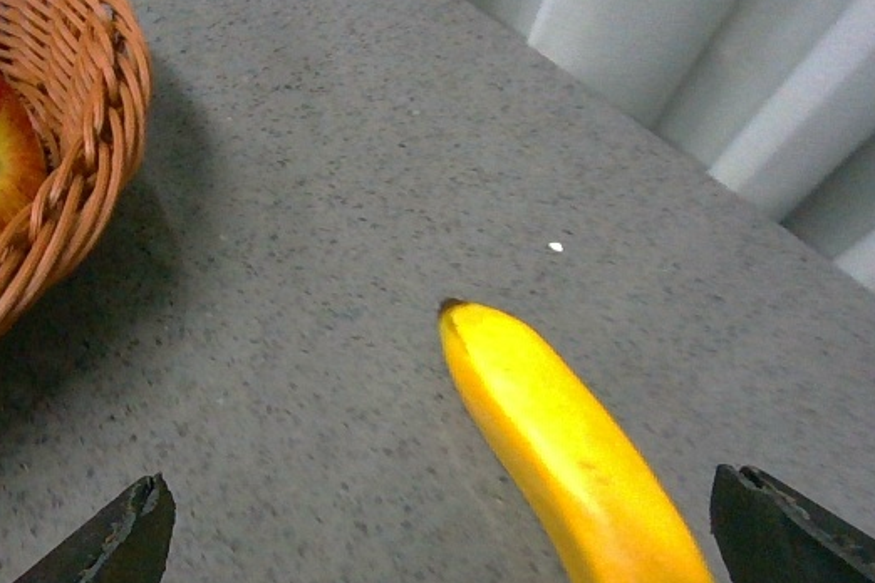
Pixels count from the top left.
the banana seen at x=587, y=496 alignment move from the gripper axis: Right by 0.06 metres and down by 0.07 metres
